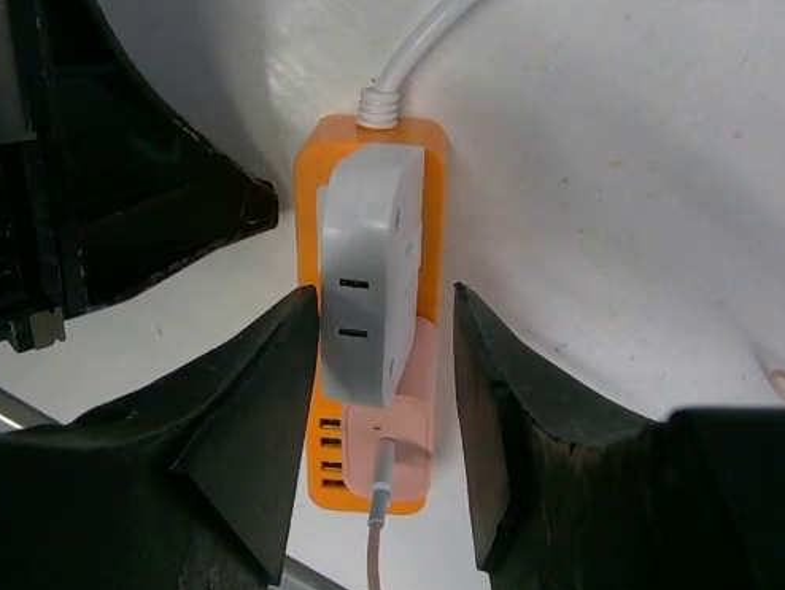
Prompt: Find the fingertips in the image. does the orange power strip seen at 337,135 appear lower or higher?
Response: higher

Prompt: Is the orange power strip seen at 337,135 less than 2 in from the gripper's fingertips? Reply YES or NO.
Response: NO

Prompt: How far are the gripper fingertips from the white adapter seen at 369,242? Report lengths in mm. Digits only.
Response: 16

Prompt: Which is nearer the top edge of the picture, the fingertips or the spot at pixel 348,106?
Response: the spot at pixel 348,106

